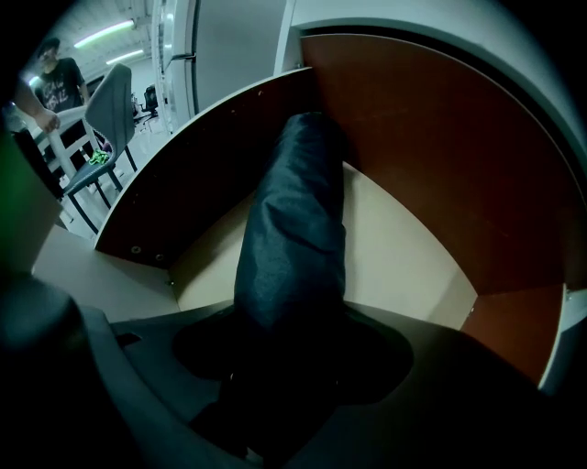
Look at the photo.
Q: Say the depth of the point at [242, 200]. Give it in inches.
A: ~6.6 inches
Q: Is there an open wooden drawer in this image? Return a boolean.
A: true
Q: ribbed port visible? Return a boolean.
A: false
Q: Estimate the real-world distance between the point at [186, 285] and the point at [177, 307]. Give it in inches.
A: ~1.2 inches
